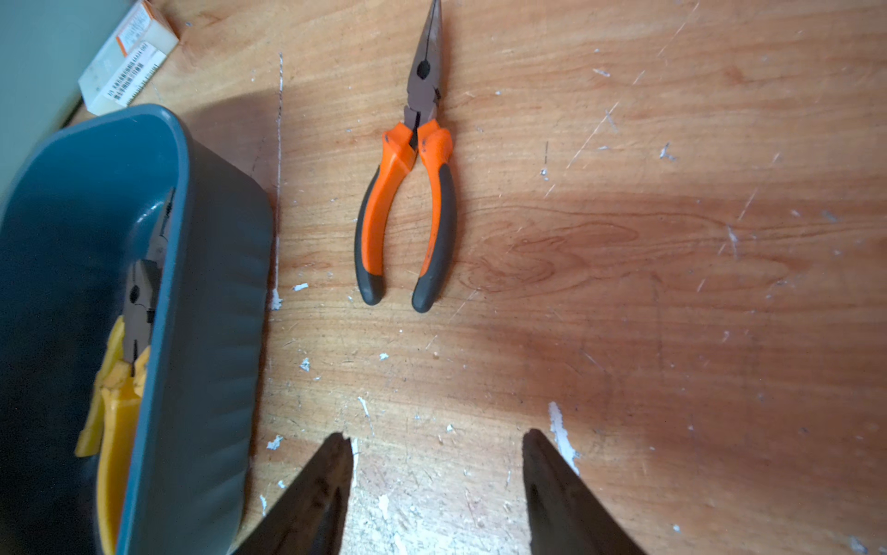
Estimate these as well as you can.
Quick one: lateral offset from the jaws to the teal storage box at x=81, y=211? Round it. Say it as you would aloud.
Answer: left twenty-six centimetres
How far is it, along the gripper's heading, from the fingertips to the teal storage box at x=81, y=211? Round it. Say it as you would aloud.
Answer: fifteen centimetres
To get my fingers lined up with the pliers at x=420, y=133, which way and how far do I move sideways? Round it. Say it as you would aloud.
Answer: left one centimetre
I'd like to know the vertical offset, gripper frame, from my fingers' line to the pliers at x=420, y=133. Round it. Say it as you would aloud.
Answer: up eight centimetres
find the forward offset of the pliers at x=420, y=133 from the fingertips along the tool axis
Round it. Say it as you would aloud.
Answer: eleven centimetres
